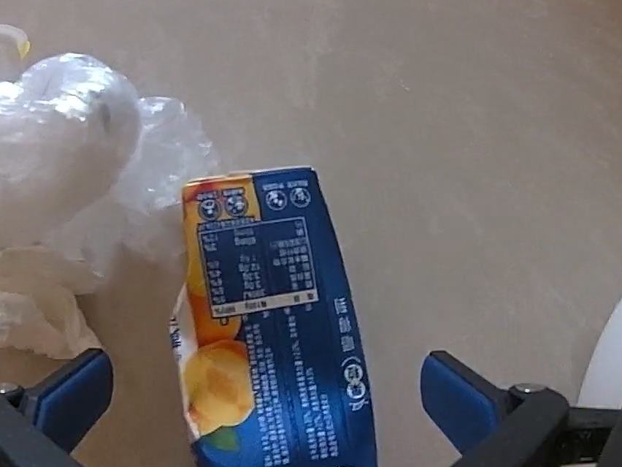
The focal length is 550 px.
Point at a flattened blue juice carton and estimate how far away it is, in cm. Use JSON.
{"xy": [274, 321], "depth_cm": 15.5}
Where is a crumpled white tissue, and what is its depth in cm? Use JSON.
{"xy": [23, 308], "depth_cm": 14.9}
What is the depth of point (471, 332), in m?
0.200
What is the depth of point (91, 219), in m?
0.163
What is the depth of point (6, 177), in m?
0.140
